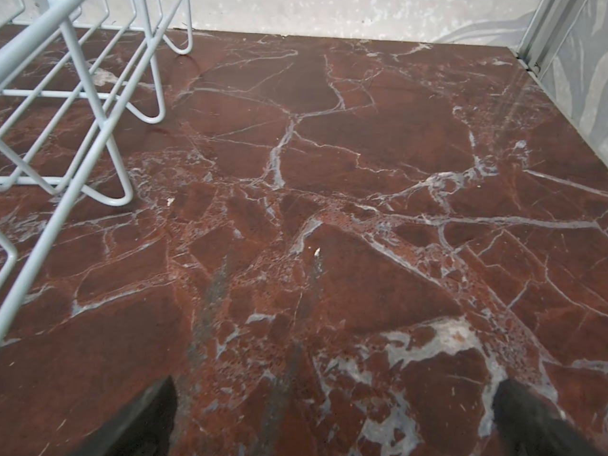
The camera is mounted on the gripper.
1. Distance of the point at (135, 389) from the lens?
15.6 centimeters
2. Distance from camera: which is greater, the point at (396, 81) or the point at (269, 286)?
the point at (396, 81)
3. Compute the depth of the point at (416, 273) in camera coordinates.
19.1 centimeters
